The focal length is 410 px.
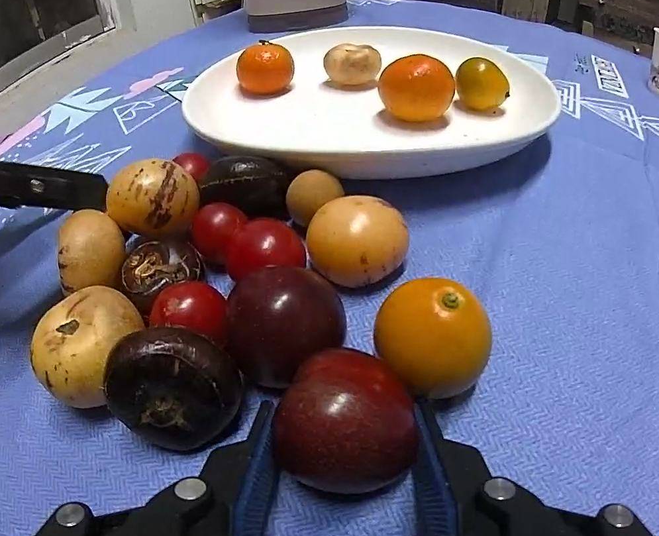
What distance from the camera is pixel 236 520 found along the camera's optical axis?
2.63 inches

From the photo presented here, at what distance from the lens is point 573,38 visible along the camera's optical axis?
1.612ft

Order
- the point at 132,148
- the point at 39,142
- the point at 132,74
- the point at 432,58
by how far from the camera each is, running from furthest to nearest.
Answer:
the point at 132,74
the point at 39,142
the point at 132,148
the point at 432,58

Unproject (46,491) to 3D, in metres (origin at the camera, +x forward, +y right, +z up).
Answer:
(0.105, -0.105, -0.078)

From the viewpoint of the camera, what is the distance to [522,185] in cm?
20.5

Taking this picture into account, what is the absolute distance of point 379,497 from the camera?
0.10 meters

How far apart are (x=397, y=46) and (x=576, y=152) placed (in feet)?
0.64

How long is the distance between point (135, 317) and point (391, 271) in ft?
0.32

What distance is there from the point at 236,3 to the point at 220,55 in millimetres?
1382

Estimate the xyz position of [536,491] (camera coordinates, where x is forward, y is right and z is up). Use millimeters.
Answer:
(98, 63, -66)

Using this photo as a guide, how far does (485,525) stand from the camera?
2.45 inches

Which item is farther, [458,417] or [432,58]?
[432,58]

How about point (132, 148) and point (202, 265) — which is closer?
point (202, 265)

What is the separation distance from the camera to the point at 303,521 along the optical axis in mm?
100

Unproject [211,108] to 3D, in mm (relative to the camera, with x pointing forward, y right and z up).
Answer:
(267, -84, 115)

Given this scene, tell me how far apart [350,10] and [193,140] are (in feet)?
1.51

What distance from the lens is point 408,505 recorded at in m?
0.10

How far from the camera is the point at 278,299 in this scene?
0.392 feet

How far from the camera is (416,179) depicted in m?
0.21

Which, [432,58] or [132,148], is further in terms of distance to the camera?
[132,148]

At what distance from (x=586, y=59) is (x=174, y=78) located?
20.32 inches

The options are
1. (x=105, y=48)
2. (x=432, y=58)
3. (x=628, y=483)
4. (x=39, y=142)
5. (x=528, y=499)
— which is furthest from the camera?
(x=105, y=48)

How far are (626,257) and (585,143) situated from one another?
12.2 centimetres
